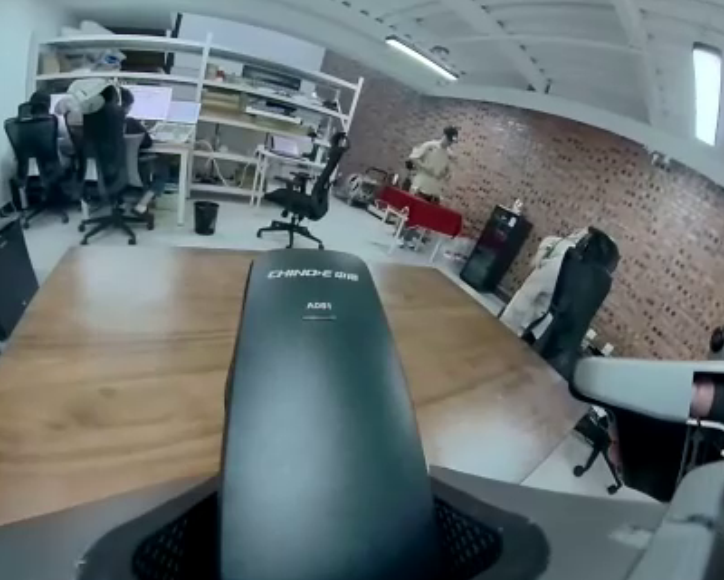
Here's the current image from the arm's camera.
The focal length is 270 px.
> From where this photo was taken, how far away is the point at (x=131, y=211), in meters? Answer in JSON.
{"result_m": 1.646}
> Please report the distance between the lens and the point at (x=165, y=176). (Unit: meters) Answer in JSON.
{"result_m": 1.848}
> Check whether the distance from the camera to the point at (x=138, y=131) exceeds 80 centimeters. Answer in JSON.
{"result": true}
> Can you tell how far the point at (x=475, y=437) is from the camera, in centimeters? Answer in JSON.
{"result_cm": 31.8}
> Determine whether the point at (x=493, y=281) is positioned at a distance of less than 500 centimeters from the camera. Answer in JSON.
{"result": true}
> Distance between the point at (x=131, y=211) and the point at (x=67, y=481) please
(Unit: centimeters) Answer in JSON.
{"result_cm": 234.6}
